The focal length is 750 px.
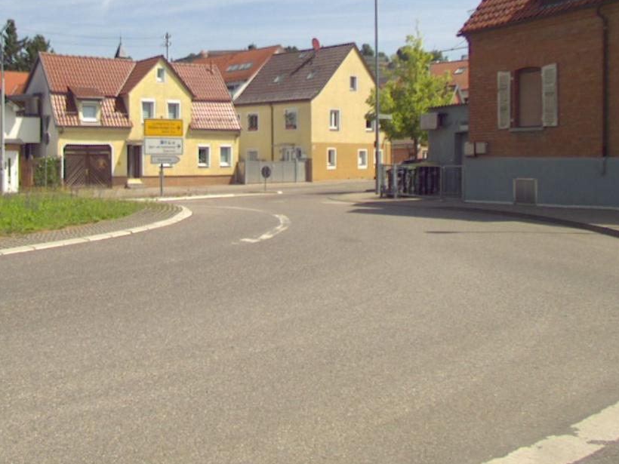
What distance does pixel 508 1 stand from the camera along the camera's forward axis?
2115cm

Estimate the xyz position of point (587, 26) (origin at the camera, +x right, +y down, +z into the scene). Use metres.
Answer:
(6.40, -4.72, 18.63)

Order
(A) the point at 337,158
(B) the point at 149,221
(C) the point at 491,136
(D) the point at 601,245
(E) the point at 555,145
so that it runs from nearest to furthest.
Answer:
(D) the point at 601,245 < (B) the point at 149,221 < (E) the point at 555,145 < (C) the point at 491,136 < (A) the point at 337,158

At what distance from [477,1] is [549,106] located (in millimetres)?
4381

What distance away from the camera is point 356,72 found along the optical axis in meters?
53.0

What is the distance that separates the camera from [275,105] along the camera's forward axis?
5139cm

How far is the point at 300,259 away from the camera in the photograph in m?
9.28

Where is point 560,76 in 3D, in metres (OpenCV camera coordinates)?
(6.02, -3.74, 19.41)

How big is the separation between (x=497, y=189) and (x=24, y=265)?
1554 centimetres

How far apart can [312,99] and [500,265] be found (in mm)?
41166

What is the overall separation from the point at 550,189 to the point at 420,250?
10610 mm

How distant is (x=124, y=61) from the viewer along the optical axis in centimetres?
4367

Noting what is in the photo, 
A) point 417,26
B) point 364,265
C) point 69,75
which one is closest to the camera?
point 364,265

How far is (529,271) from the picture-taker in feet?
29.2

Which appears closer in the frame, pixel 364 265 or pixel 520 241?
pixel 364 265

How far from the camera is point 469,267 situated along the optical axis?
30.0ft

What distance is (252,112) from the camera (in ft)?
174

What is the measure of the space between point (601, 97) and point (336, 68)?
33.8m

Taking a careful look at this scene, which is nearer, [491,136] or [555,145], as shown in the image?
[555,145]

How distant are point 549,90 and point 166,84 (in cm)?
2772

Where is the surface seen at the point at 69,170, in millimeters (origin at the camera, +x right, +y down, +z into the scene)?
(-13014, -3144, 39334)

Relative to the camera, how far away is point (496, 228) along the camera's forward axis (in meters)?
13.7

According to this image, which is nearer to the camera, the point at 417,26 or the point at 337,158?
the point at 417,26
